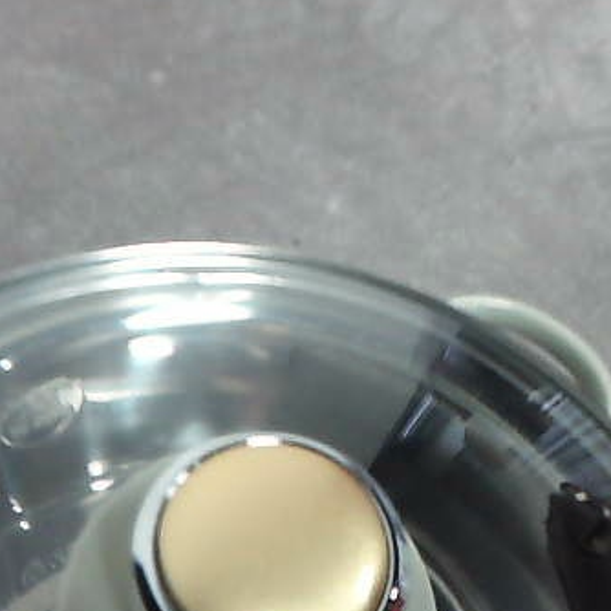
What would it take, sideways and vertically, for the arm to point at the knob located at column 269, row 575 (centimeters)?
Left 0.0 cm, then down 1.4 cm

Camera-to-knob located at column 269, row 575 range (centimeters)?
Roughly 14.2 cm

